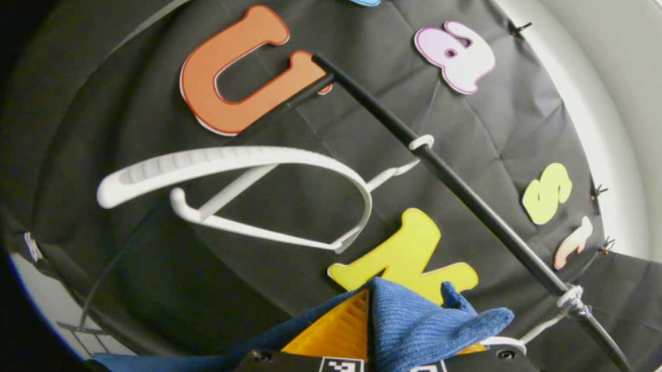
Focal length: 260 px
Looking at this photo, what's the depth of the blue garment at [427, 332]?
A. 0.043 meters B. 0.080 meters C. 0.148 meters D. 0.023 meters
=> B
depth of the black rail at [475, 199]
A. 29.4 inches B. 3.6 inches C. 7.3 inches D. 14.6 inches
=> C
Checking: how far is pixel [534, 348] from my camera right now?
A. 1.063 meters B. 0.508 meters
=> B
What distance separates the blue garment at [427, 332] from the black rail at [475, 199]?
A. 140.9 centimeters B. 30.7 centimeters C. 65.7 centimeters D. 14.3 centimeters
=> D
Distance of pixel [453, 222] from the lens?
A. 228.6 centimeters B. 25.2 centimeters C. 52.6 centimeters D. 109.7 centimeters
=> C
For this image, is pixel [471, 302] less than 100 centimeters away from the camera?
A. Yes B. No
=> A
